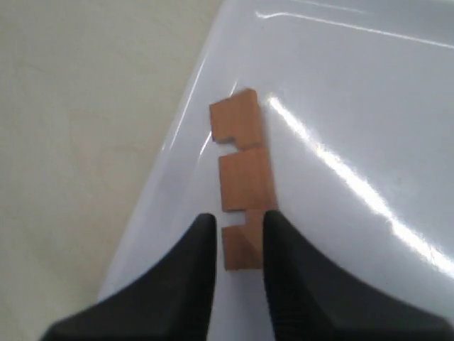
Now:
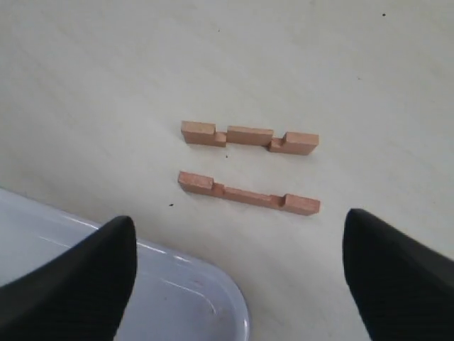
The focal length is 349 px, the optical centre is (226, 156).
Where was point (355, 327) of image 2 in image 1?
out of view
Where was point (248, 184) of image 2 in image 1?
out of view
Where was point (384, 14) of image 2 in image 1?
out of view
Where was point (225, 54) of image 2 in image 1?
out of view
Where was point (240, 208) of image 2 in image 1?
out of view
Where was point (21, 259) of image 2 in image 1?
[360, 62]
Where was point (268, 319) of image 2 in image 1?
out of view
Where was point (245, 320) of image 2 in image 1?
out of view
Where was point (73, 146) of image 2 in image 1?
out of view
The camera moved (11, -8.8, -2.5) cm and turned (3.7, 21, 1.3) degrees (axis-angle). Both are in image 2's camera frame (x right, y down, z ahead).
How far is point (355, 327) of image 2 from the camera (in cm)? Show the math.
Same point in image 1: out of view, so can't triangulate
Estimated depth ≈ 19.0 cm
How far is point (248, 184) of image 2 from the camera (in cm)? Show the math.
Same point in image 1: out of view, so can't triangulate
Estimated depth ≈ 20.8 cm
